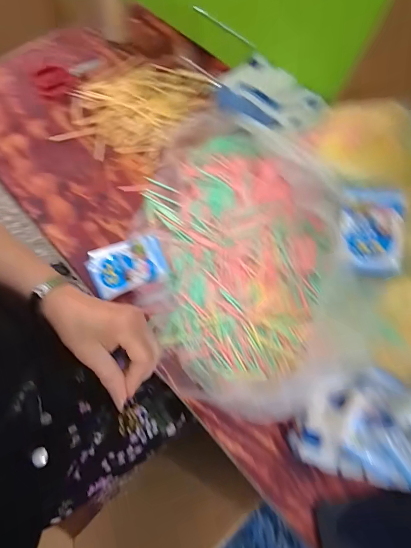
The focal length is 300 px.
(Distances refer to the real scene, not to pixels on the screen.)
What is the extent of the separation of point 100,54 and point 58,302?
0.609 meters

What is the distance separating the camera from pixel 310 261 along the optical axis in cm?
45.6

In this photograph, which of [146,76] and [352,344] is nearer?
[352,344]

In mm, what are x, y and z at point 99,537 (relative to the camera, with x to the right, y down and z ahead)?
(-218, 544, 630)

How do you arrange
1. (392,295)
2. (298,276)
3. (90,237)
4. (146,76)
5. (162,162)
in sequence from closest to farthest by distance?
1. (392,295)
2. (298,276)
3. (90,237)
4. (162,162)
5. (146,76)

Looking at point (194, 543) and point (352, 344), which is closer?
point (352, 344)

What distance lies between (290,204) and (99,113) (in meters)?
0.406

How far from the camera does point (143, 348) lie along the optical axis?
28.6 centimetres

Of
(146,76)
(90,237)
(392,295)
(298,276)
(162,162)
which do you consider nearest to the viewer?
(392,295)

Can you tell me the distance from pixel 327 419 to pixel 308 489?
0.400 ft

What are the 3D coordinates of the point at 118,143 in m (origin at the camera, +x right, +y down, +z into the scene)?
(-0.163, -0.246, 0.572)

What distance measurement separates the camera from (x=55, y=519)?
403 millimetres

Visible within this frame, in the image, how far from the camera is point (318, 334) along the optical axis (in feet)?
1.393

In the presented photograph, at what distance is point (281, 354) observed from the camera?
16.70 inches

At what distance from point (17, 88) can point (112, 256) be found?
418 millimetres

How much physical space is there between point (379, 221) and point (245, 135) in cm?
27.7

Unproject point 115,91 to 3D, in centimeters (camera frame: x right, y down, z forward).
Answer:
(-17.8, -36.1, 60.3)

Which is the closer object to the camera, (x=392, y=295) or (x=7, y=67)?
(x=392, y=295)

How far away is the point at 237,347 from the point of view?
436 mm

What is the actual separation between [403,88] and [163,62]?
0.471 meters

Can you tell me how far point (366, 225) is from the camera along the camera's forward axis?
0.409 m

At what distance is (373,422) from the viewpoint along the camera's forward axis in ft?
1.129

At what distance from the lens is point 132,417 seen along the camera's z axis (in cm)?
45.4
